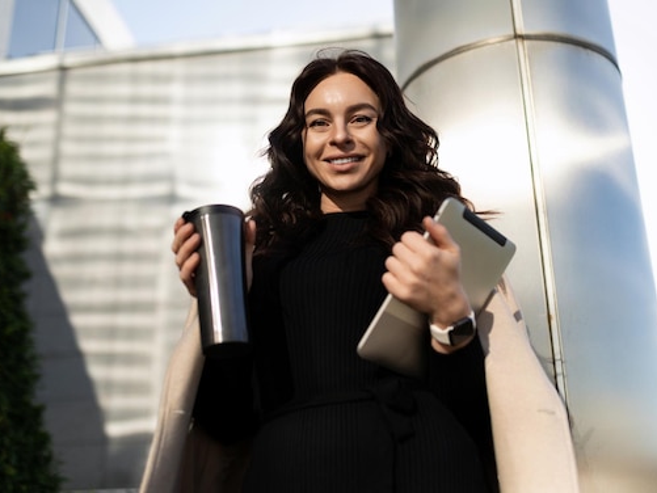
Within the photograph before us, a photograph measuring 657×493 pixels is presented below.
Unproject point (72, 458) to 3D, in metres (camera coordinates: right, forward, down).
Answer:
(-2.40, 6.56, 1.99)

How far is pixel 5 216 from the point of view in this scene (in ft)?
17.1

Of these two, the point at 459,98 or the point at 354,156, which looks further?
the point at 459,98

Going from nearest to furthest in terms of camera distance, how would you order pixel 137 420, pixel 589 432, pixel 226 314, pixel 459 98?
pixel 226 314
pixel 589 432
pixel 459 98
pixel 137 420

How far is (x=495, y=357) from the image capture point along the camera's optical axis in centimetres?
132

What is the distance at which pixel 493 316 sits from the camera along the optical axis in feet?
4.49

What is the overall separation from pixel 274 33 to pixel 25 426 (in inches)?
169

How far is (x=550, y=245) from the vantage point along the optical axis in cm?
242

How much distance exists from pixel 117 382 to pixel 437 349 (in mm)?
5881

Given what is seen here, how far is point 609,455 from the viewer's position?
227 cm

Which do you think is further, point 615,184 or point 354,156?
point 615,184

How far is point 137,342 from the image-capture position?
664cm

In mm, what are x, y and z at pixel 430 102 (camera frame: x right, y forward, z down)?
(428, 2853, -600)

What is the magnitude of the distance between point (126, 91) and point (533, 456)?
6.84m

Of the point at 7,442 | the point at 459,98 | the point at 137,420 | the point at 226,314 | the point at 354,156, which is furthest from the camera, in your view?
the point at 137,420

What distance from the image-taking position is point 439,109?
110 inches

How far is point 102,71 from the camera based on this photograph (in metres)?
7.38

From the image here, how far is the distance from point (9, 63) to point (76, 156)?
1379 millimetres

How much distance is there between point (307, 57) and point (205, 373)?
5.83 meters

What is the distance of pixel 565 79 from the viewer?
266 centimetres

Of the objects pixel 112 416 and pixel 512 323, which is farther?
pixel 112 416

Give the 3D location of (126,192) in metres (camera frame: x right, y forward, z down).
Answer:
(-2.04, 7.06, -0.55)

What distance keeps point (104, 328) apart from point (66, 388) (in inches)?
26.3
